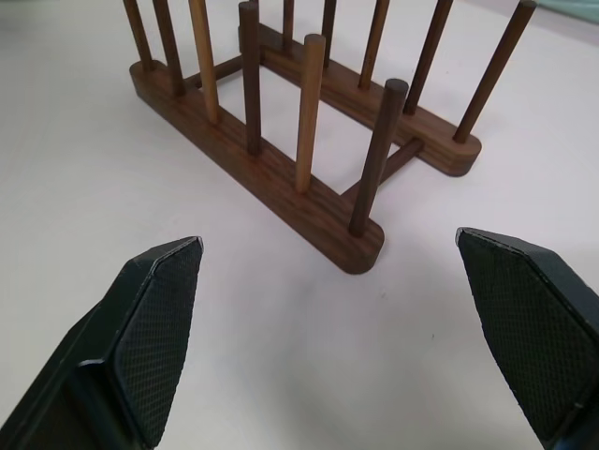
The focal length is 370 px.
Question: Relative to the camera, is the spot at pixel <200, 172> nearer than the spot at pixel <197, 29>?
Answer: Nope.

Question: Relative to the camera, is the spot at pixel <382, 234> nearer than the spot at pixel <541, 367>?
Answer: Nope.

Question: Relative to the camera, is the spot at pixel <23, 280> nearer than the spot at pixel <263, 386>?
Answer: Nope.

Question: Report the depth value at the spot at pixel <101, 77>. Give it in mm.
Answer: 282

Question: How distant is the spot at pixel <197, 29> from the spot at pixel <200, 172>? Give it in mm.
Answer: 76

Question: How far would I have to move to get from the spot at pixel <23, 280> to the spot at pixel <101, 77> in a straight line? Give it in mm.
Answer: 179

Question: What's the distance between the spot at pixel <382, 234> and the spot at pixel <541, 367>? Give it in mm.
Answer: 114

